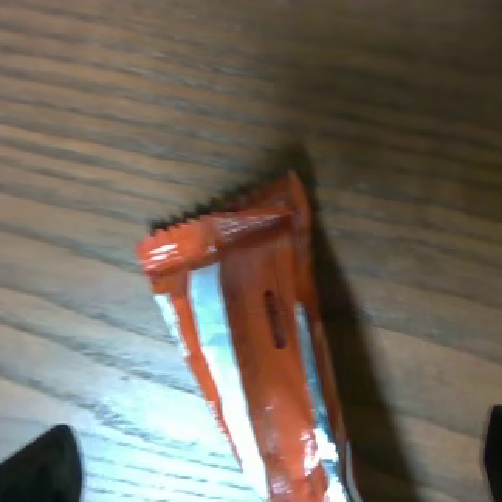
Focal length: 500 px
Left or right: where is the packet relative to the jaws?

Left

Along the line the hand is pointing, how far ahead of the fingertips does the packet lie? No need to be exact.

Approx. 4 cm

